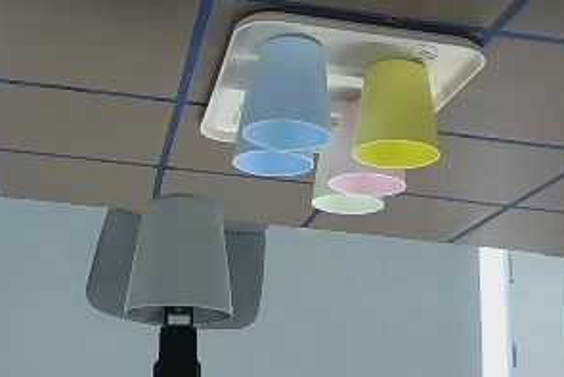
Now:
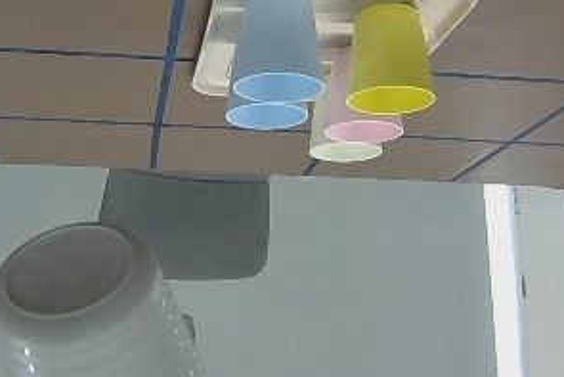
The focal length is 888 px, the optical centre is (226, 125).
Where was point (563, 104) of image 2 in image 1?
[563, 170]
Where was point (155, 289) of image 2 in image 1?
moved
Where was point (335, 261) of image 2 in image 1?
[327, 317]
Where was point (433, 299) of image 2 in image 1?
[423, 362]
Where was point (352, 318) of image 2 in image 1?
out of view
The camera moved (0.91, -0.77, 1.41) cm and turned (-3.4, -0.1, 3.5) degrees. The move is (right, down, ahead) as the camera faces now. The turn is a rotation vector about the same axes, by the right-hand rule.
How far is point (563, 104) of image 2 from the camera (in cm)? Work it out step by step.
Match in image 1: (563, 170)
Lens distortion: small
With the camera's turn undone = (563, 170) rotated by (3.4, 0.1, -3.5) degrees = (565, 97)
Disparity in y = 97 - 104 = -7 px, too small to triangulate
Depth by eye: about 103.0 cm
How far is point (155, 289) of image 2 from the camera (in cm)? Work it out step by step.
Match in image 1: it moved, so can't triangulate
Depth by eye: about 37.4 cm
